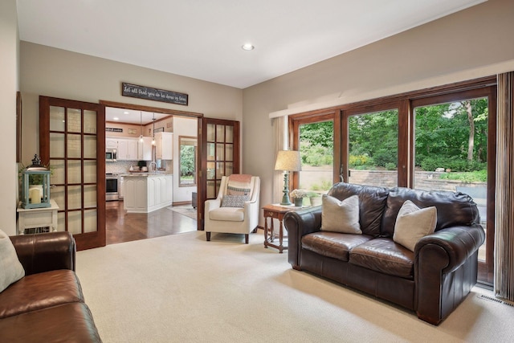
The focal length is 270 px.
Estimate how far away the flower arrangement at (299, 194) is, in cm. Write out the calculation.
Edges: (289, 194), (306, 193)
Actual size ≈ 24.6 cm
Size in pixels = √((306 − 289)² + (194 − 193)²) = 17 px
Distance = focal length × actual size / size in pixels = 270 × 24.6 / 17 = 390.7 cm
